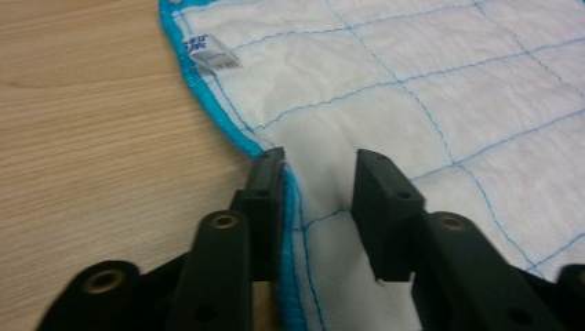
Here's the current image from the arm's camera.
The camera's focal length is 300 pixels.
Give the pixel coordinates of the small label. [213, 54]
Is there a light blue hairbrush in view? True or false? false
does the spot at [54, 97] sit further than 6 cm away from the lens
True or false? true
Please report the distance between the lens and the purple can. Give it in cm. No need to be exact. I'd need a view that shows the purple can, and this one doesn't.
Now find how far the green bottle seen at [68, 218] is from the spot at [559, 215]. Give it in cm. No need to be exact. I'd need a view that shows the green bottle, and this one doesn't.
